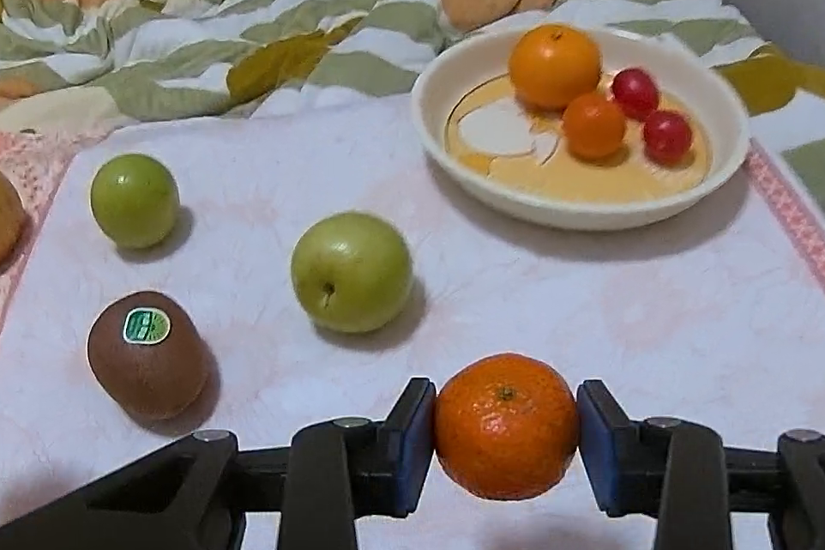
[request] If the photo is trimmed a little at a time from the top, which of the green apple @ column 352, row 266 or the kiwi gets cut off first?
A: the kiwi
B: the green apple
[reply] B
[request] If the green apple tows the kiwi behind it, which way is the pair heading in the image, right or left?
A: right
B: left
[reply] A
[request] If the photo were cut along a vertical line running between the kiwi and the green apple, which piece would hold the green apple, the left or right one?
A: right
B: left
[reply] A
[request] Discarding the one that sits higher in the picture, which of the green apple or the kiwi is kept?
A: the kiwi
B: the green apple
[reply] A
